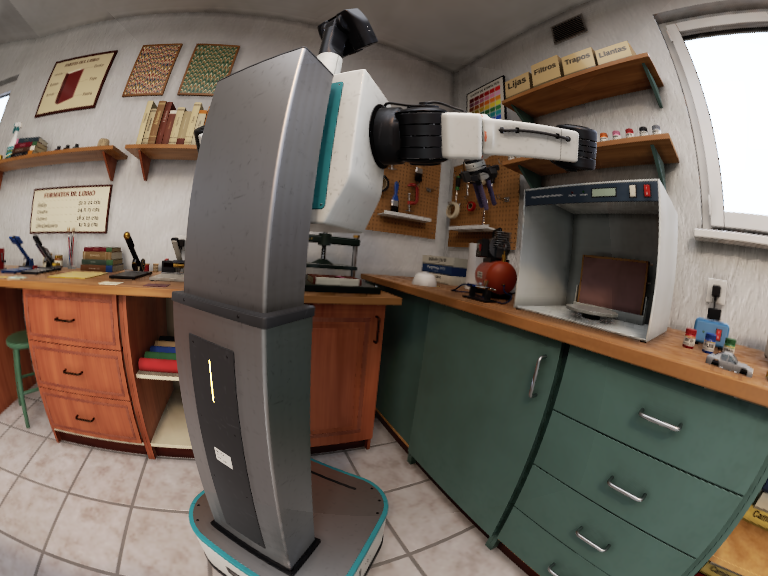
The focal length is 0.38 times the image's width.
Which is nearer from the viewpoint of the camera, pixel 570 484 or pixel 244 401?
pixel 244 401

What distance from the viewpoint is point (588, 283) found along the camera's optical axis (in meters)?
0.842

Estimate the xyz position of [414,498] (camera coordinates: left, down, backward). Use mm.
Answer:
(-128, 882, -993)

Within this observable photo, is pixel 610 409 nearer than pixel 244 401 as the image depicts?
No

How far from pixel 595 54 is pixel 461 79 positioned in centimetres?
128.7

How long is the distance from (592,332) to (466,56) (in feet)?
6.918

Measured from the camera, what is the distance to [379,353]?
1.250m

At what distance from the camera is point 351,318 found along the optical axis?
1.167m

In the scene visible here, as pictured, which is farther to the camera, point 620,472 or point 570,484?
point 570,484

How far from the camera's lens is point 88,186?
96.8cm

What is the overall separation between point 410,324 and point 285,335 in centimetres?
95.6

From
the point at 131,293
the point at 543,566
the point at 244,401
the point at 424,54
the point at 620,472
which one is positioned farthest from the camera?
the point at 424,54

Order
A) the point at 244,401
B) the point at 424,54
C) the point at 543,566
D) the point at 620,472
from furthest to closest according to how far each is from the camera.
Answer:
the point at 424,54 > the point at 543,566 > the point at 620,472 > the point at 244,401

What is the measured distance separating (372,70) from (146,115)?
145.1cm

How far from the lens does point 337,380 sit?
117.8cm

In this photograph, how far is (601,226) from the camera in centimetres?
83.9

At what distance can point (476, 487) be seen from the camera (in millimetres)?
801

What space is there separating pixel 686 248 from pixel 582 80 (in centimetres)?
80.2

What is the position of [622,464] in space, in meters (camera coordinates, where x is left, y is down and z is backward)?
(-0.526, 0.389, -0.401)

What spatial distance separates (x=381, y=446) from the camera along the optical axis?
4.477ft

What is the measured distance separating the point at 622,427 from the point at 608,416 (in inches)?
1.78

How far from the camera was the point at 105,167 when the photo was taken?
3.326ft

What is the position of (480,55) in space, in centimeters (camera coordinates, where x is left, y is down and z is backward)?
(-70.6, -170.2, -156.8)
